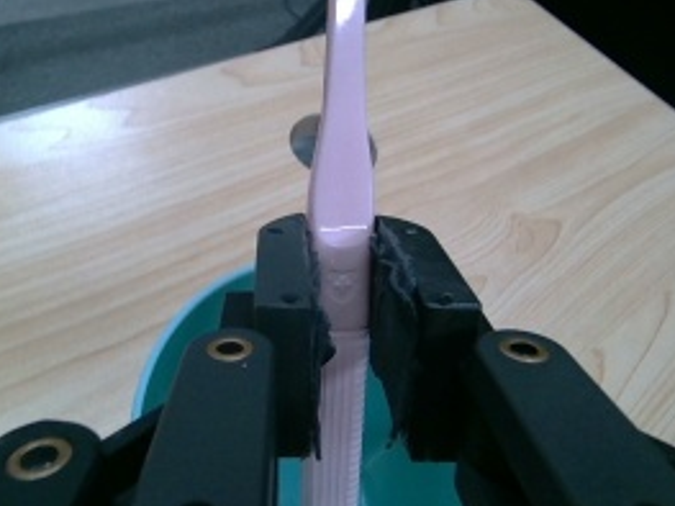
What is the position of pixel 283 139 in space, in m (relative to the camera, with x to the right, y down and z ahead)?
(-0.030, -0.062, 0.305)

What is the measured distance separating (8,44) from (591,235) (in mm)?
1279

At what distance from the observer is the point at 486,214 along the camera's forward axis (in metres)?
0.31

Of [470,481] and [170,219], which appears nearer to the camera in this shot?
[470,481]

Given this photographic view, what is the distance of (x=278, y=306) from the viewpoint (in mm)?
76

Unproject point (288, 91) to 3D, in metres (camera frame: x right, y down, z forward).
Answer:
(-0.030, -0.096, 0.329)

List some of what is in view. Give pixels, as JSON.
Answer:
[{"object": "pale toothbrush", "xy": [345, 142]}]

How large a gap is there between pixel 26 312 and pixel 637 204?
335 mm

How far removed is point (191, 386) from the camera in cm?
6.4

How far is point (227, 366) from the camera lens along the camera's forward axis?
0.07 meters

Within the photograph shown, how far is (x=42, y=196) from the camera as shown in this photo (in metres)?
0.24

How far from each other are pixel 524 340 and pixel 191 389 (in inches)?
1.75

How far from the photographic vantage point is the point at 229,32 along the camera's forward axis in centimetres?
136.8

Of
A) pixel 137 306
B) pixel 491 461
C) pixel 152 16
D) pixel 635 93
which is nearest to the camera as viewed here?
pixel 491 461

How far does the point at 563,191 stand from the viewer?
337mm

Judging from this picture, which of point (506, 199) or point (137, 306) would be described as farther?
point (506, 199)

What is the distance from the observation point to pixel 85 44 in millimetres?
1217

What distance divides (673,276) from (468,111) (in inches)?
5.83
